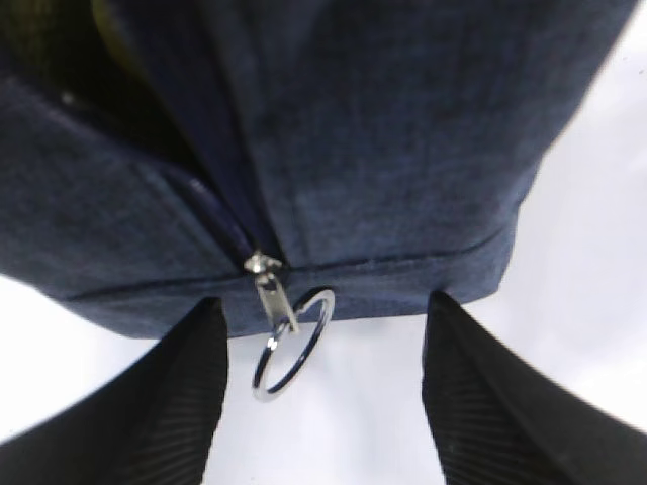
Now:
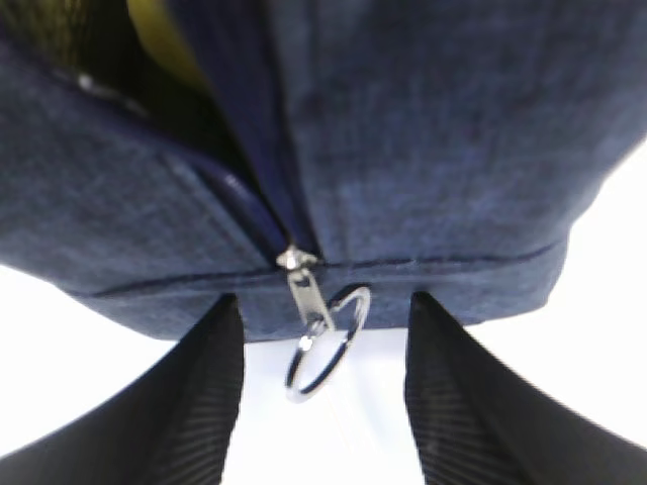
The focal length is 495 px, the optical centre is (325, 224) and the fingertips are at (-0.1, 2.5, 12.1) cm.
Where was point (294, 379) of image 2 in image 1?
[261, 379]
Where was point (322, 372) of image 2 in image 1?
[290, 371]
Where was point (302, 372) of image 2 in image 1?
[270, 372]
